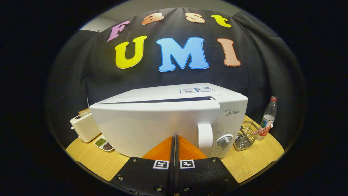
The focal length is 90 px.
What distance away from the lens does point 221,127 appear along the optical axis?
143 millimetres

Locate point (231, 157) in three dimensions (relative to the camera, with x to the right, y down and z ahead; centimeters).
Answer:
(18.7, 21.6, 19.7)

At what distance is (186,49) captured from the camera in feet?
1.627

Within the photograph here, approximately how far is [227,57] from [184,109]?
0.616 m

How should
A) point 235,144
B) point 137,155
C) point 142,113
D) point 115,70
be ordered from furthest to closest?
point 115,70
point 235,144
point 137,155
point 142,113

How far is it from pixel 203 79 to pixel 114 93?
690mm

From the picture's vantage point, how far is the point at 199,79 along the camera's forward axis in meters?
0.544

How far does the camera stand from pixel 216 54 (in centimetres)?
48.3

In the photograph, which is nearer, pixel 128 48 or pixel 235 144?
pixel 235 144

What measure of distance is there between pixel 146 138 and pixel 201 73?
524 millimetres

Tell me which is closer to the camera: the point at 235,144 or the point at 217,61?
the point at 235,144

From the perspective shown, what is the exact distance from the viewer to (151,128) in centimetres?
14.2

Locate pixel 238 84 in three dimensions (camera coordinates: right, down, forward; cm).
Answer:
(43.3, -14.0, 51.0)

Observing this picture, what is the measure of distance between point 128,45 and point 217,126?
826mm

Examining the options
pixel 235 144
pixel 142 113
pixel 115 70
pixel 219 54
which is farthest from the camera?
pixel 115 70

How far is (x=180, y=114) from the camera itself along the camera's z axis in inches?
4.97

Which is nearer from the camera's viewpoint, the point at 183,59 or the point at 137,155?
the point at 137,155

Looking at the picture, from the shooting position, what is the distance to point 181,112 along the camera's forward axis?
4.89 inches

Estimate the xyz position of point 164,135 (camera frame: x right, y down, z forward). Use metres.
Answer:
(-0.021, 0.069, 0.146)

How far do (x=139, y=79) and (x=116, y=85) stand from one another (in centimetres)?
22.7

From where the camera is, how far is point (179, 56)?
513 millimetres

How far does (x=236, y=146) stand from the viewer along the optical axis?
22.9 centimetres

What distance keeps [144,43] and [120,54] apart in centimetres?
22.4
